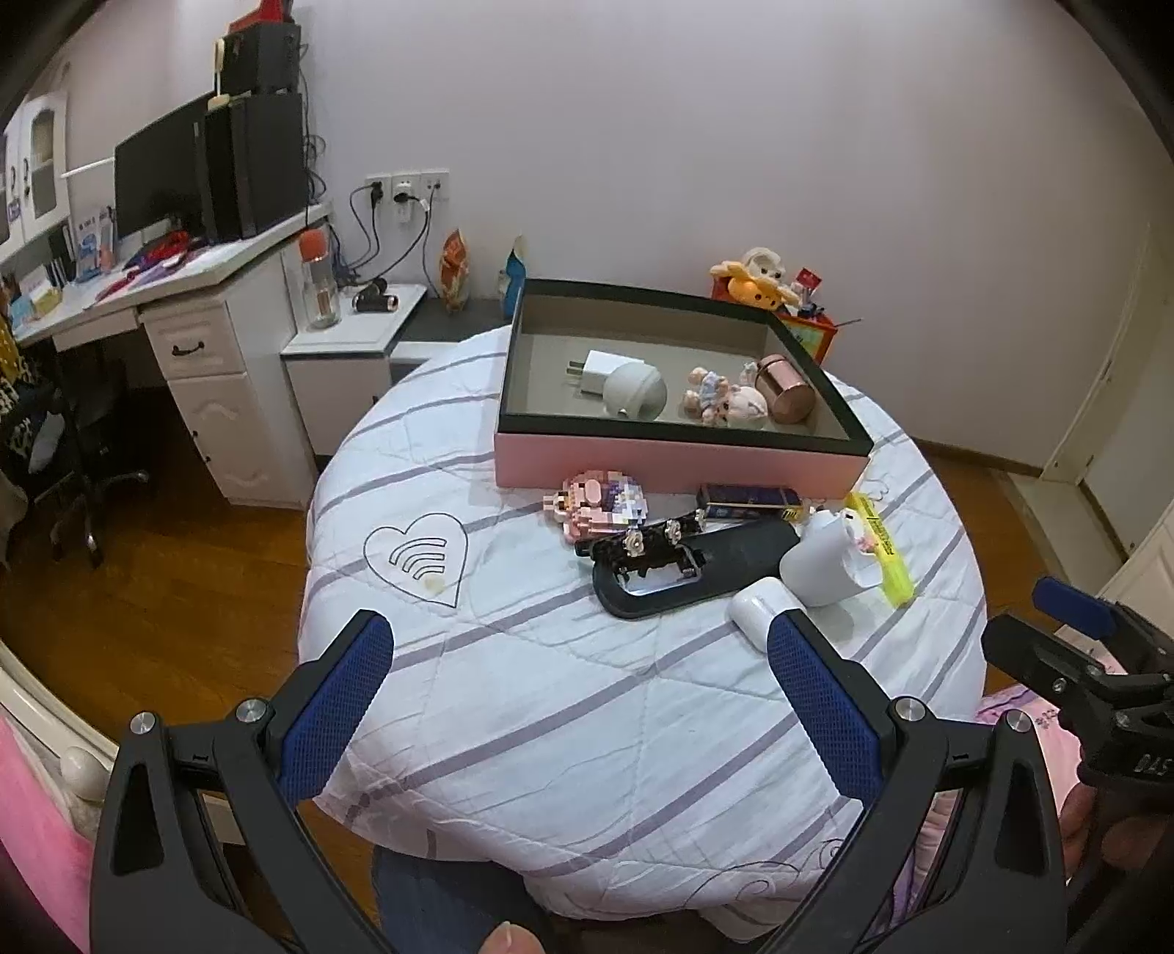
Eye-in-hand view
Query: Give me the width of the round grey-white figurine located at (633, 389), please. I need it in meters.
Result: Somewhere near 0.044 meters.
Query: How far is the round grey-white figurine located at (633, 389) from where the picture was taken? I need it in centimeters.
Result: It's roughly 28.9 centimeters from the lens.
